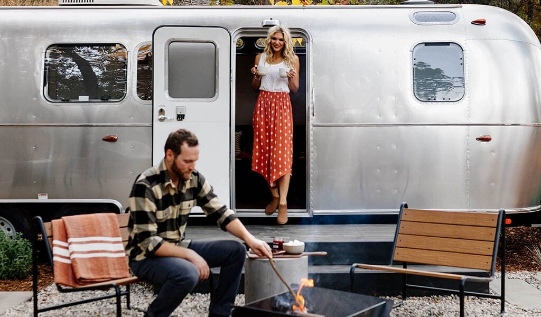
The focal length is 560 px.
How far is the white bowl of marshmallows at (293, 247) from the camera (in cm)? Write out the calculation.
Endpoints: (282, 246), (304, 246)
Real size ~ 15.0 cm
Size in the image = 304 - 282 = 22 px
Depth = focal length * real size / size in the image = 560 * 15.0 / 22 = 381.8 cm
